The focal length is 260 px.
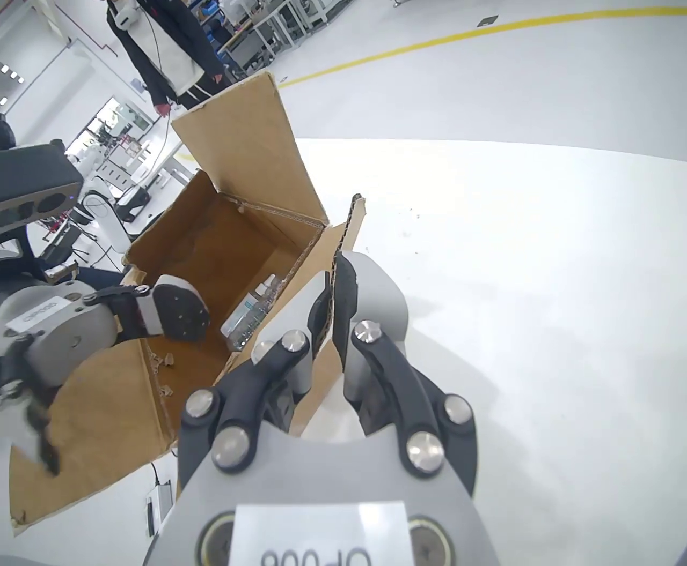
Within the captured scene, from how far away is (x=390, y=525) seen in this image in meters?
0.045

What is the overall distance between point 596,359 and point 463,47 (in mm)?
2143

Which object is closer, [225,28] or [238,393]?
[238,393]

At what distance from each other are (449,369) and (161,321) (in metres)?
0.272

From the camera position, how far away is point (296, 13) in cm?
363.4

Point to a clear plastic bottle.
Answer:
[249, 317]

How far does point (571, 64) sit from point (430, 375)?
5.512 feet

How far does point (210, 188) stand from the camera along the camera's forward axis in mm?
407

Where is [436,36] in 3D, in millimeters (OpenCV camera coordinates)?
(801, -1777, 1762)

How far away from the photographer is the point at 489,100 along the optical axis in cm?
121.3

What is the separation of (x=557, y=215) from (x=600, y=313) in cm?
11.8

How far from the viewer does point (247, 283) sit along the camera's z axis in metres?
0.500

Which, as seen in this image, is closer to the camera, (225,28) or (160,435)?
(160,435)

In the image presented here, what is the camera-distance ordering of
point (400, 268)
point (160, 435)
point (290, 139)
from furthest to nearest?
point (400, 268) > point (160, 435) > point (290, 139)

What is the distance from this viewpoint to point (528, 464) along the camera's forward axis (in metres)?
0.197

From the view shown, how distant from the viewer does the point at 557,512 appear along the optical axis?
0.566 ft

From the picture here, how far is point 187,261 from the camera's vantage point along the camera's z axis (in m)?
0.428

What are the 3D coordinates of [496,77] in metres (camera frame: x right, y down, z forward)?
(0.890, -1.054, 1.256)
